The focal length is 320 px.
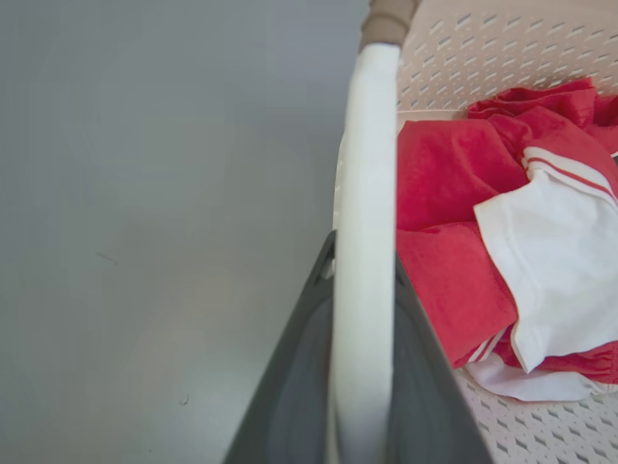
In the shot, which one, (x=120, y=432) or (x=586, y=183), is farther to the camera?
(x=120, y=432)

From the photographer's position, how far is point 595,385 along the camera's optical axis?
0.168 m

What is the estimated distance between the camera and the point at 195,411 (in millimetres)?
200

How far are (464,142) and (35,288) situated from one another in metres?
0.239

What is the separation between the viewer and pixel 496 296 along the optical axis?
14.7cm

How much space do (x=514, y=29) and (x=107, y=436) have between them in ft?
1.009

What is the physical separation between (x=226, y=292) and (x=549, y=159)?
0.192 metres

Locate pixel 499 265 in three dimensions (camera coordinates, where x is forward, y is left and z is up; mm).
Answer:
(143, -92, -16)

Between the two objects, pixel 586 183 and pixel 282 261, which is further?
pixel 282 261

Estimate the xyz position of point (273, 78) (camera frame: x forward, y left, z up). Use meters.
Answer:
(0.193, 0.021, 0.094)

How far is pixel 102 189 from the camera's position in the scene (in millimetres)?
183

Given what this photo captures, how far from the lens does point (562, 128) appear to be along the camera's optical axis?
5.95 inches

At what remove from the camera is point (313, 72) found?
0.196 m

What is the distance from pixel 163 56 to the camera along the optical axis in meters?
0.182

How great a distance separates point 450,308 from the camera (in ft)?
0.461

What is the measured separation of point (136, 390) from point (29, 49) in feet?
0.643

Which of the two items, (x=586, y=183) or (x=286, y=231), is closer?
(x=586, y=183)

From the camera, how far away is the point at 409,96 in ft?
0.551

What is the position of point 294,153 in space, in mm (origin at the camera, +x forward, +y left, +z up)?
(198, 9, 49)

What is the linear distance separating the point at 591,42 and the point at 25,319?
335mm

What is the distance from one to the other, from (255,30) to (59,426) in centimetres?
25.6
